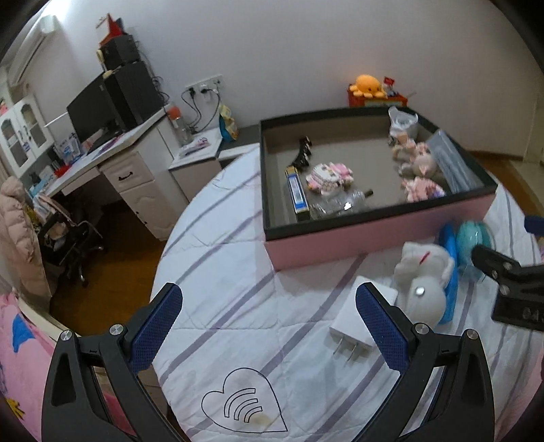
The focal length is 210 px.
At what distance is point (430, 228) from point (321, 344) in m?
0.152

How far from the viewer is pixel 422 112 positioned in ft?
3.554

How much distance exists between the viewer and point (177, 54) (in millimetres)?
859

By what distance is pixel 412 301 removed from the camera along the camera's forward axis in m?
0.113

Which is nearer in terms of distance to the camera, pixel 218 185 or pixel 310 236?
pixel 310 236

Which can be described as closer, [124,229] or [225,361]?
[225,361]

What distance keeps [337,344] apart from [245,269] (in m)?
0.112

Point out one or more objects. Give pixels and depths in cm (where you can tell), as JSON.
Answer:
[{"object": "white plug adapter", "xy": [357, 321]}, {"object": "blue-and-yellow flat box", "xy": [297, 195], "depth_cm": 22.6}, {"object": "chair", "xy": [68, 238]}, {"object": "orange plush", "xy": [369, 87], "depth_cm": 86.8}, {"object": "white plush toy", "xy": [425, 275], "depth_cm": 12.0}, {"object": "teal clear plastic case", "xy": [471, 241]}]

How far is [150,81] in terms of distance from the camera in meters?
0.887

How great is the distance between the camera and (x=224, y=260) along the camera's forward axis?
215 millimetres

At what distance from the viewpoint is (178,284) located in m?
0.203

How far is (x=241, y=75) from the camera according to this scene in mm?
1009

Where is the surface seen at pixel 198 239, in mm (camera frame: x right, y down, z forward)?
(-88, 22, 242)

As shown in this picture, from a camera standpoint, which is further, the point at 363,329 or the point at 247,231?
the point at 247,231

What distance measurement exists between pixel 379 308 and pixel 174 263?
0.715 ft

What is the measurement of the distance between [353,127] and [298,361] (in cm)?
34.8

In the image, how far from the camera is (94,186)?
1595mm

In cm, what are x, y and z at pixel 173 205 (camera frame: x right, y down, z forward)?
(-54.9, -8.6, 107.7)
